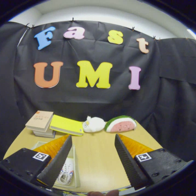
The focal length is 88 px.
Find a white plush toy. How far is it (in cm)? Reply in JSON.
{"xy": [93, 124], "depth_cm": 66.2}
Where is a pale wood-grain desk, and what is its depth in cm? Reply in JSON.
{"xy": [95, 160], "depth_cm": 38.6}
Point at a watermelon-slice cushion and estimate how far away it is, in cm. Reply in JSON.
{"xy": [121, 124], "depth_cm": 66.7}
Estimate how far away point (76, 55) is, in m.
0.732
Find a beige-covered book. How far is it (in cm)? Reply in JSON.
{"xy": [39, 120], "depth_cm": 53.5}
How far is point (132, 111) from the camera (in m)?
0.994
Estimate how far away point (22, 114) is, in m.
0.779
